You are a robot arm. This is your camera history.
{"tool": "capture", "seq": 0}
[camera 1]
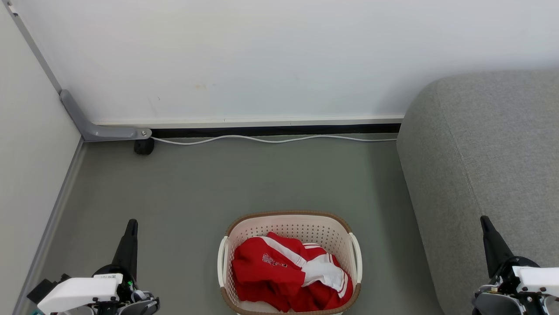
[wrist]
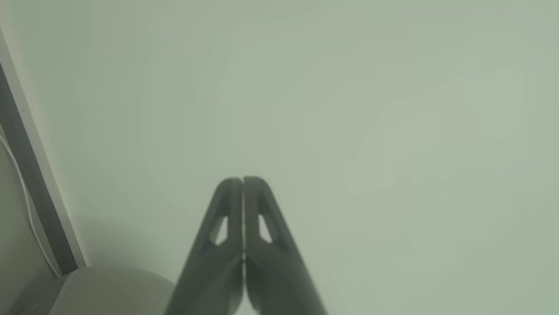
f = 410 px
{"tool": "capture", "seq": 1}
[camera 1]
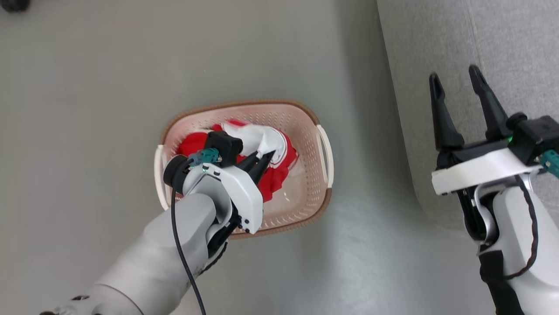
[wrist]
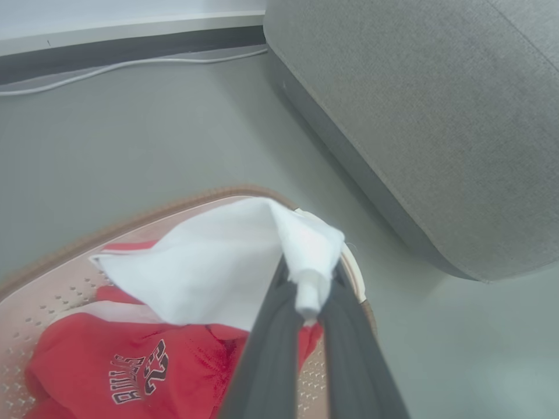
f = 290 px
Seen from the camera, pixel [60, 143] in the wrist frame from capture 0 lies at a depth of 78 cm.
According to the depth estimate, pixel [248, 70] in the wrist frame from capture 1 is 65 cm from the camera.
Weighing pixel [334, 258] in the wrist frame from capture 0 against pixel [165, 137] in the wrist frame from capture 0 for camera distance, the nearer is pixel [165, 137] in the wrist frame from capture 0.
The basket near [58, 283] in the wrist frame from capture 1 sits 27 cm from the camera.
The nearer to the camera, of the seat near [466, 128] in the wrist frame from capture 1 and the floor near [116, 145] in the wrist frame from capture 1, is the seat.
